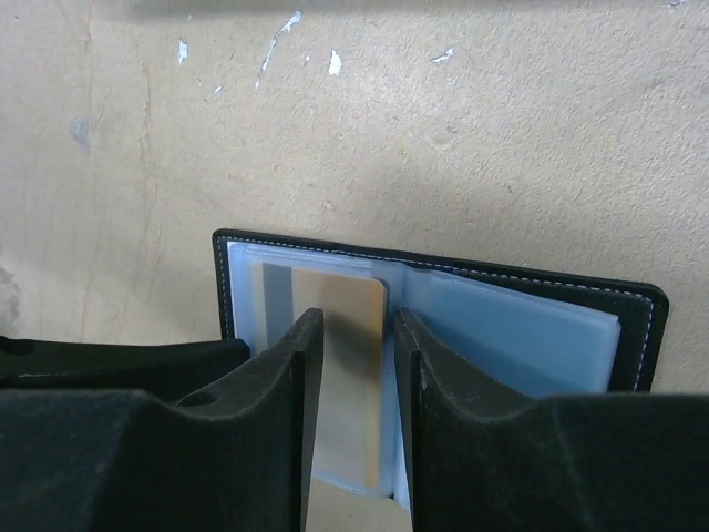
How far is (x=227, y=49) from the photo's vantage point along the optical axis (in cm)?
16.0

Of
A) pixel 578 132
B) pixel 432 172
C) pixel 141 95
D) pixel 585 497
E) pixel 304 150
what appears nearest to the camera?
pixel 585 497

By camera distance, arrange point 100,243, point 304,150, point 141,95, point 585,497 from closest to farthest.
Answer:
point 585,497 < point 304,150 < point 141,95 < point 100,243

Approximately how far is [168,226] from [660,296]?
0.193 meters

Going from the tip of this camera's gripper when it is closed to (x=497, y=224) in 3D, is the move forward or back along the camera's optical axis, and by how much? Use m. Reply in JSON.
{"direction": "back", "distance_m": 0.020}

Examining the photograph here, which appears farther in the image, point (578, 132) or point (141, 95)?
point (141, 95)

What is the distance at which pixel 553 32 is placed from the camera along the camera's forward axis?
11.0 cm

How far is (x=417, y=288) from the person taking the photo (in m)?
0.146

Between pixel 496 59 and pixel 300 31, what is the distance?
0.067m

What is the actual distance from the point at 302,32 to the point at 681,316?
0.142 meters

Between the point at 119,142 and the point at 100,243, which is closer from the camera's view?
the point at 119,142

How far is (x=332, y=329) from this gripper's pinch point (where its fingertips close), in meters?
0.019

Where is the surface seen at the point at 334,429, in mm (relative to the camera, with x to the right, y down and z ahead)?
(-11, 64, 177)

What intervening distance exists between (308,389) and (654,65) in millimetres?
115

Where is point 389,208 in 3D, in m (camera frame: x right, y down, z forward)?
(0.009, -0.021, 0.146)

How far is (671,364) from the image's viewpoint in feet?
0.385

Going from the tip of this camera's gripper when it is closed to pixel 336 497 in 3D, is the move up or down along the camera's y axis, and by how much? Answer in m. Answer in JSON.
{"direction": "down", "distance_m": 0.087}

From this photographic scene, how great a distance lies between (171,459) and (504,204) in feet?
0.369

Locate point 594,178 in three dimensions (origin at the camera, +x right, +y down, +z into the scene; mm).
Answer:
(62, -25, 115)

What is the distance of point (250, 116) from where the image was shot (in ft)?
0.535

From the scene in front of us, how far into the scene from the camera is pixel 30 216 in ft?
0.858

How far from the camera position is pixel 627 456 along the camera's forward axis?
3.1cm

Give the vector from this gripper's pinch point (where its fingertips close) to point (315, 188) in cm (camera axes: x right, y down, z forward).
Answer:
(-1.6, -4.6, 0.8)

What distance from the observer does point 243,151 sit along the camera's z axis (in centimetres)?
16.9

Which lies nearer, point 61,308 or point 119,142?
point 119,142

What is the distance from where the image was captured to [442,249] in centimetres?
14.1

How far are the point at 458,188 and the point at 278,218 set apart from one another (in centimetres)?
7.2
